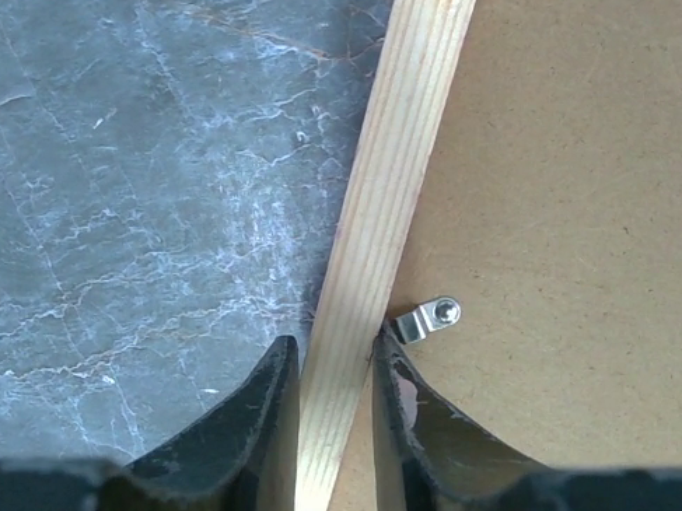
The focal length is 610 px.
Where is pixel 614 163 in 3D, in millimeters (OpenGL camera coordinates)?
(63, 21, -140)

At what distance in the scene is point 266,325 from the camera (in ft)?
0.535

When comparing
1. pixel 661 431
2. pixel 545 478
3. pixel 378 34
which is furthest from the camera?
pixel 661 431

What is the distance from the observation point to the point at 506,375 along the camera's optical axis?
0.160 metres

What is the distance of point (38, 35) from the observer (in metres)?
0.145

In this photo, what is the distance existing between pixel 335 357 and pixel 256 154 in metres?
0.054

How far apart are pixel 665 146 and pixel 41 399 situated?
18.1cm

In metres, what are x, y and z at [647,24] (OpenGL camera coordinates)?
(0.066, 0.050, -0.131)

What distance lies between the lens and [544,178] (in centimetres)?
14.3

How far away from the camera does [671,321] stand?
0.151 meters

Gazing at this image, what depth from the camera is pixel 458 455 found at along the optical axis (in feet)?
0.254

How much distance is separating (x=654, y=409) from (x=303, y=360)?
3.74 inches

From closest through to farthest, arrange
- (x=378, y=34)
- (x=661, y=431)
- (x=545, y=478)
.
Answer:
(x=545, y=478) → (x=378, y=34) → (x=661, y=431)

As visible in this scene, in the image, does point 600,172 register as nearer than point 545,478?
No

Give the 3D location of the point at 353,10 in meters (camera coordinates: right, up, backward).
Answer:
(0.003, 0.055, -0.137)

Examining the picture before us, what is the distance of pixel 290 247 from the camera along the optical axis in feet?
0.510

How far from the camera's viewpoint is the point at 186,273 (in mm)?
161

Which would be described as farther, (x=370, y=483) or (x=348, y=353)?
(x=370, y=483)

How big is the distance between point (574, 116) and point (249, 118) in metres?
0.076

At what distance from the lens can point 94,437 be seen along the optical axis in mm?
180

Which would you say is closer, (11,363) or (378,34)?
(378,34)

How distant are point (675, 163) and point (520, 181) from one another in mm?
35

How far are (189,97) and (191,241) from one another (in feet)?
0.119
